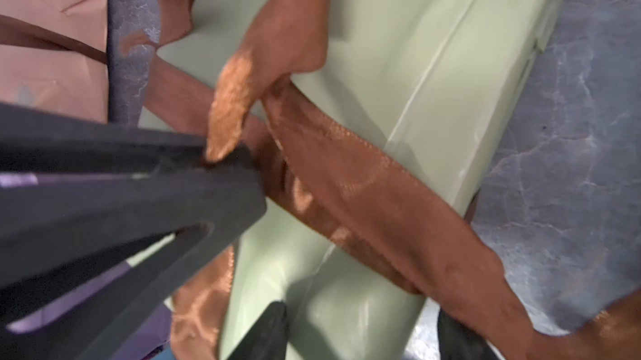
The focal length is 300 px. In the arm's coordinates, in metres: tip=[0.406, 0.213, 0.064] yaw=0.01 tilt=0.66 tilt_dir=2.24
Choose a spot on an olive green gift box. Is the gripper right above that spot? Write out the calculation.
Olive green gift box: pixel (417, 26)
Going straight down, the gripper lands at: (410, 268)
Offset right in the picture: about 0.022 m
Offset up in the picture: about 0.078 m
Picture right, in the arm's axes = (cos(yaw), sin(yaw)) = (cos(0.01), sin(0.01)) = (1.000, 0.010)
Picture up, in the arm's axes = (-sin(yaw), cos(yaw)) = (-0.010, 1.000)
Move = offset right * picture right + offset up * picture up = 0.022 * (1.000, 0.010) + 0.078 * (-0.010, 1.000) = (0.021, 0.078) m
Target = tip + move = (0.406, 0.213) + (0.021, 0.078) = (0.427, 0.291) m
Distance to move = sqrt(0.021^2 + 0.078^2) = 0.081 m
Lined up (within 0.02 m)? 0.081 >= 0.02, so no
